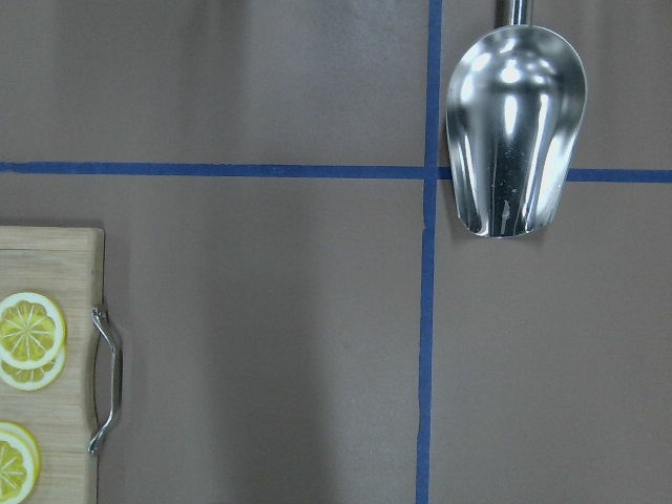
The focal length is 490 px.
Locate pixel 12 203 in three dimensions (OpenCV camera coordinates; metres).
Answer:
(-0.267, -0.039, 0.398)

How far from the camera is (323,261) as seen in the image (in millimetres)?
385

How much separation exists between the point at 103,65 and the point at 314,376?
30.4 centimetres

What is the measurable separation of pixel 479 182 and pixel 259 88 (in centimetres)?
18.7

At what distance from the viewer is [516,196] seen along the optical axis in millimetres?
355

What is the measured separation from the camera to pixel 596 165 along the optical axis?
37.3 centimetres

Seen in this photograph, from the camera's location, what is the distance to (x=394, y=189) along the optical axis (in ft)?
1.253

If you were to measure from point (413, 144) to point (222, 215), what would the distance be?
0.531 ft

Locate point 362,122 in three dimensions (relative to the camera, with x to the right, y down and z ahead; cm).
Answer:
(2.0, -10.1, 38.4)

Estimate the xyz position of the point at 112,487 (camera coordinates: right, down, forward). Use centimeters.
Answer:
(-18.1, 19.2, 39.0)

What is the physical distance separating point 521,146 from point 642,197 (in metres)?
0.109

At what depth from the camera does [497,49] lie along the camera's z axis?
0.342 metres

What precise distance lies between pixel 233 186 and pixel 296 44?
0.406 ft

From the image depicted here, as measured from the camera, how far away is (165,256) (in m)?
0.391

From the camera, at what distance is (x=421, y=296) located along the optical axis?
14.97 inches

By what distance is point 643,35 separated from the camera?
0.371 m

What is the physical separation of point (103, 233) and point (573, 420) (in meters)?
0.398

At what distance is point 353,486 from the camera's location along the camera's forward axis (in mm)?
381
